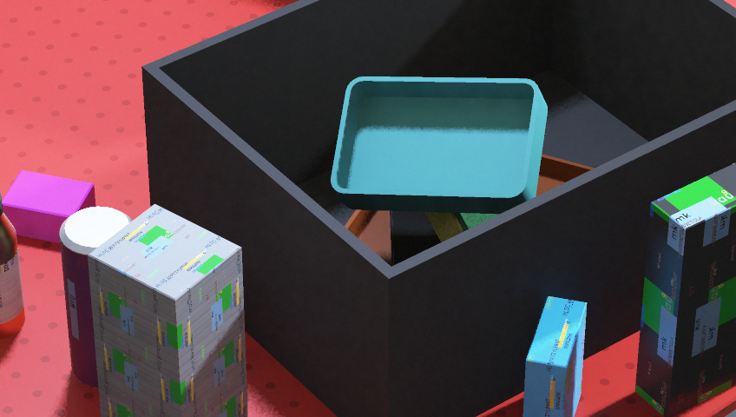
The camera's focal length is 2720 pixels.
Please tell me the depth of the box at (555,360) as seen from the camera. Tell me briefly. The box at (555,360) sits about 1.87 m away.
Where along the depth axis is the tray at (439,144), counting from the camera? Tell me briefly. 2.00 m.
How long would a straight line from the block at (44,203) to the box at (555,360) be? Tell me briefly. I get 0.45 m.
